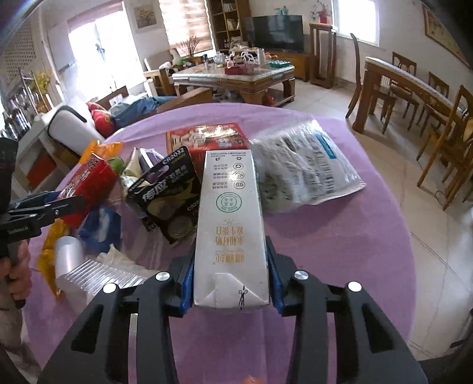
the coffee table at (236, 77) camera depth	142 centimeters.
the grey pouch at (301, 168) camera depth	16 centimeters.
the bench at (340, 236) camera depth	13 centimeters.
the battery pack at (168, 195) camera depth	14 centimeters.
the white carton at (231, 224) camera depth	10 centimeters.
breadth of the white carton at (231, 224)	4 centimeters.
